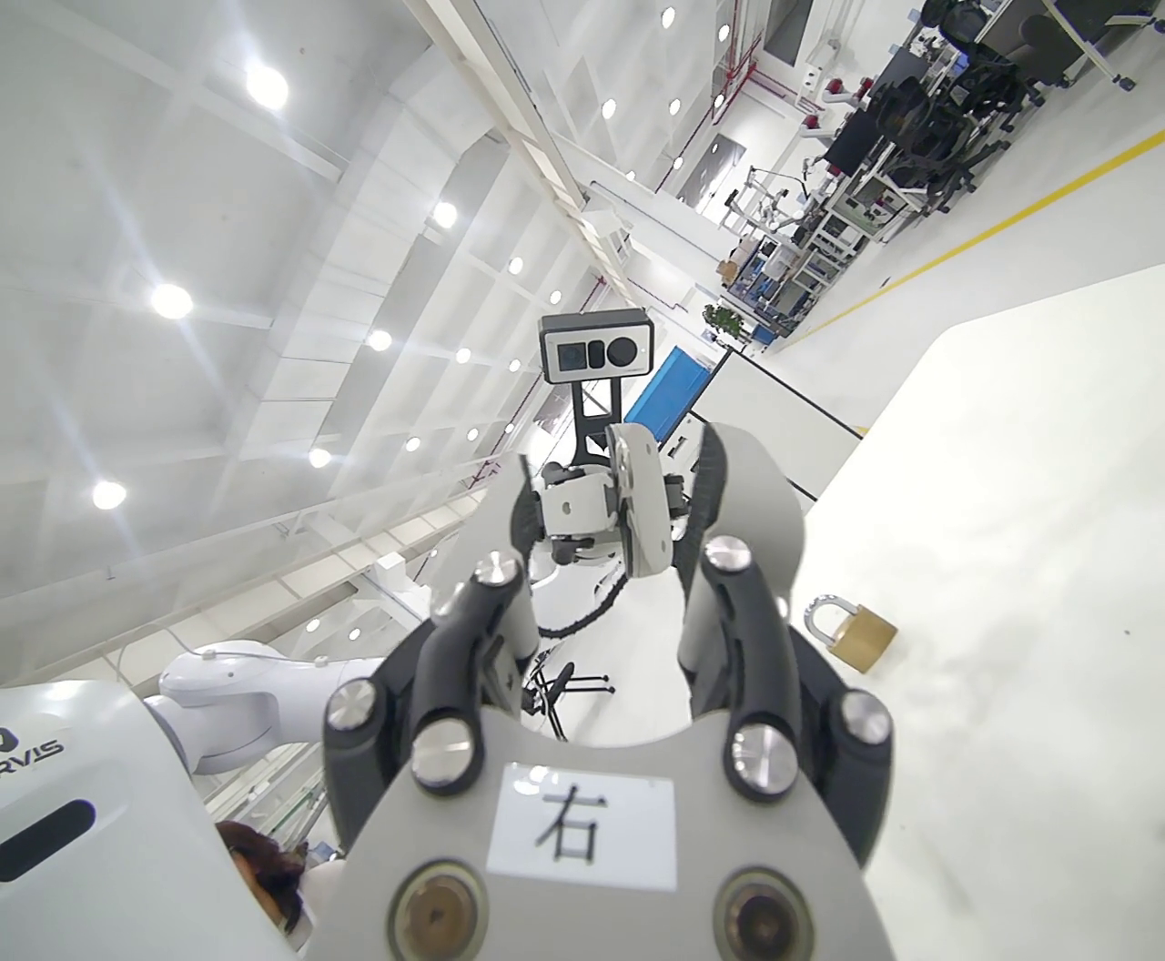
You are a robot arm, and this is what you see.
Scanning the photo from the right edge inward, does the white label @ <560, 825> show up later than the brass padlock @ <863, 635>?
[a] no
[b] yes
[b]
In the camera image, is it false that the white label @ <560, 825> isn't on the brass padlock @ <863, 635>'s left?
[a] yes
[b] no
[a]
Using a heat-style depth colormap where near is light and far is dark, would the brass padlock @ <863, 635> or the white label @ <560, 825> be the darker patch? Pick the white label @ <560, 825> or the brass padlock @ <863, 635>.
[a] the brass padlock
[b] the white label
[a]
